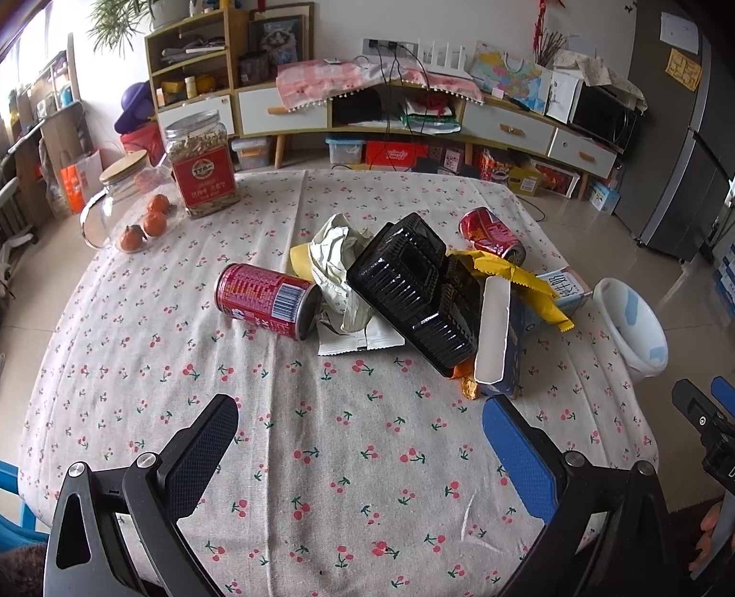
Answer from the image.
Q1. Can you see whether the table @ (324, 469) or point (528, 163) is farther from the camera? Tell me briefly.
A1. The more distant is point (528, 163).

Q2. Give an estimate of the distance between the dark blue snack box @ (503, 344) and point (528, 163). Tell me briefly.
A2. I'd say 58.5 inches.

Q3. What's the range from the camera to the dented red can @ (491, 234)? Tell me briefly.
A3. About 13.4 inches.

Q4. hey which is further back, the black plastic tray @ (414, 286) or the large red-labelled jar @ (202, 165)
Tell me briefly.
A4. The large red-labelled jar is more distant.

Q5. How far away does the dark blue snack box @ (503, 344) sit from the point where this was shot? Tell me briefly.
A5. 7.6 inches.

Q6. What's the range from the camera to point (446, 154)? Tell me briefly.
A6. Estimated at 49.7 inches.

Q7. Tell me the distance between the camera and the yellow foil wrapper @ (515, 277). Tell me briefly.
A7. The depth is 8.5 inches.

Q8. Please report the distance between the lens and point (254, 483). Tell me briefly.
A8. Roughly 6.6 inches.

